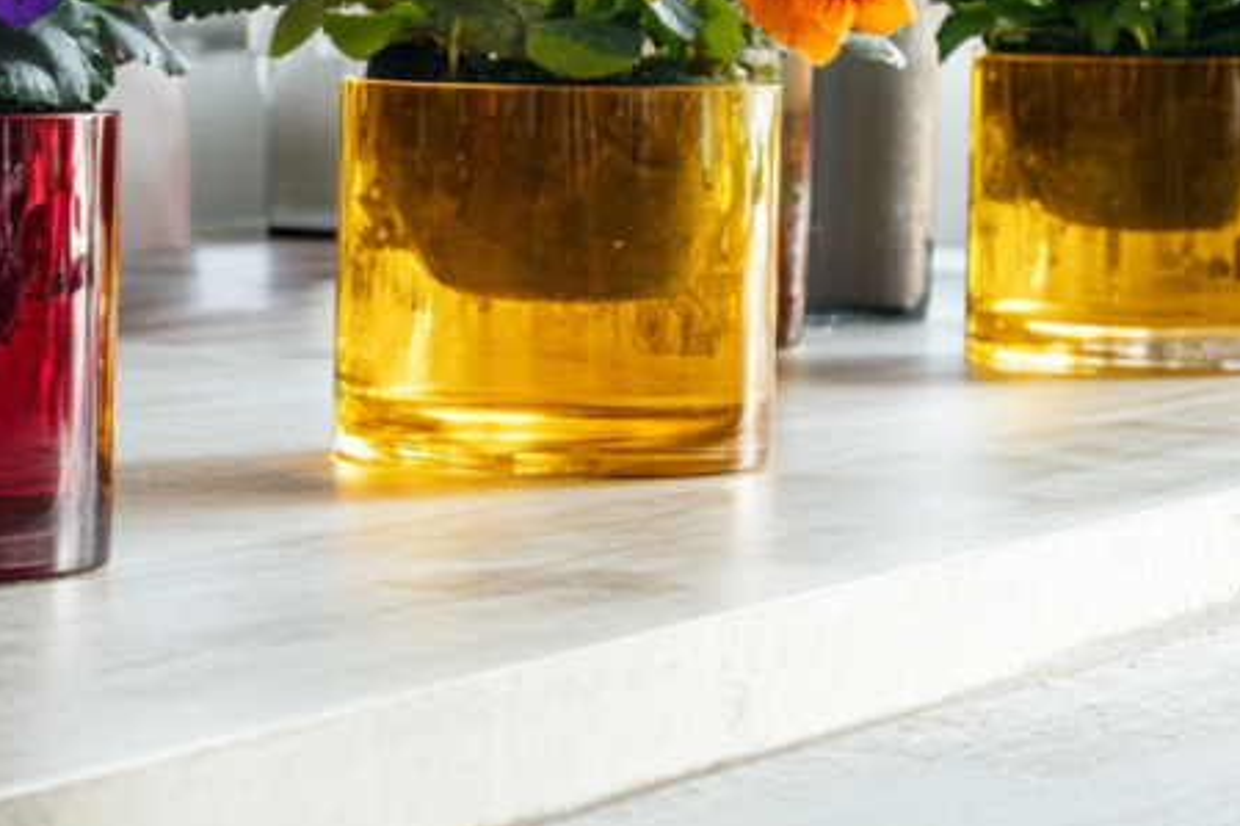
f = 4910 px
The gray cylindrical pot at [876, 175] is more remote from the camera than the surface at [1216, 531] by 0.54 m.
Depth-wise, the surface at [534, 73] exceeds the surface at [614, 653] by 0.25 m.
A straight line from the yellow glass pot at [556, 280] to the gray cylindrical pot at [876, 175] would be 0.55 m long.
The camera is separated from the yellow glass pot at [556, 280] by 1.30 m.
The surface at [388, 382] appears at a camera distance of 1.33 m.
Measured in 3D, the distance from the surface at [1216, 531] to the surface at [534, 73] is 0.21 m.
